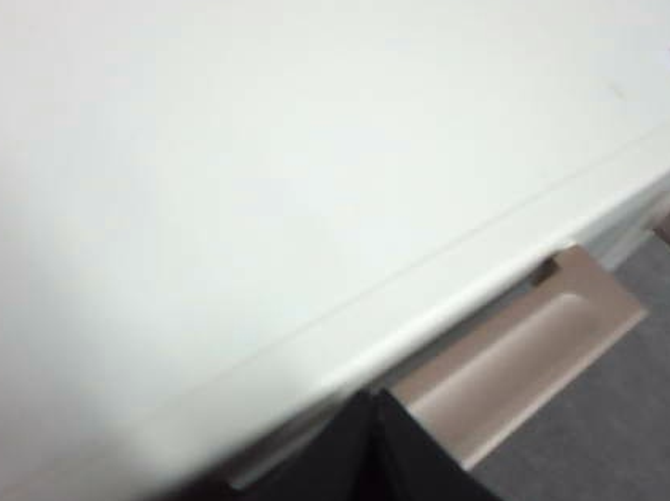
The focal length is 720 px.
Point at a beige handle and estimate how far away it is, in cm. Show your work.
Location: (525, 350)
Edges: (489, 317), (554, 393)
Apparent size = √((554 - 489)² + (393 - 317)²) = 100 px
Real size ≈ 2.2 cm
Distance = focal length · real size / apparent size = 720 · 2.2 / 100 = 15.8 cm
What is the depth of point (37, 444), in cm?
11.6
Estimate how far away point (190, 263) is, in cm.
14.0
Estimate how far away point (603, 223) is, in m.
0.190
